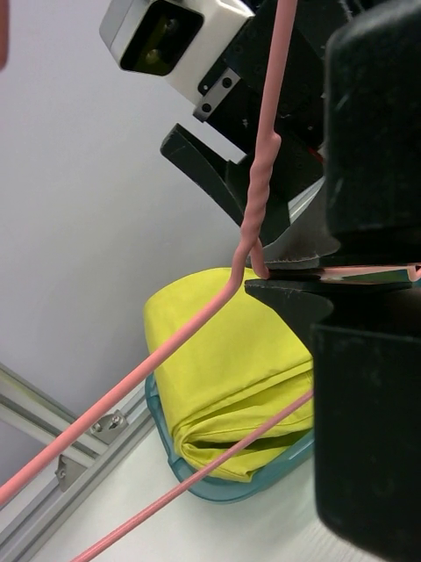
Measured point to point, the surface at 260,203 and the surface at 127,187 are 45.9 centimeters apart.
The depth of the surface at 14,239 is 46.5 centimeters.
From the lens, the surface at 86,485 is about 48.1 centimeters away.
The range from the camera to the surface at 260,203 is 11.6 centimeters.
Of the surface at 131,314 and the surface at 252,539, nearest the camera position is the surface at 252,539.
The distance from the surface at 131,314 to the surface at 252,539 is 37.6 centimeters.
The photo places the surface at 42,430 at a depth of 41.1 centimeters.
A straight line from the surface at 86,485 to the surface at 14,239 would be 35.9 centimeters long.
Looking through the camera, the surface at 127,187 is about 53.6 centimeters away.
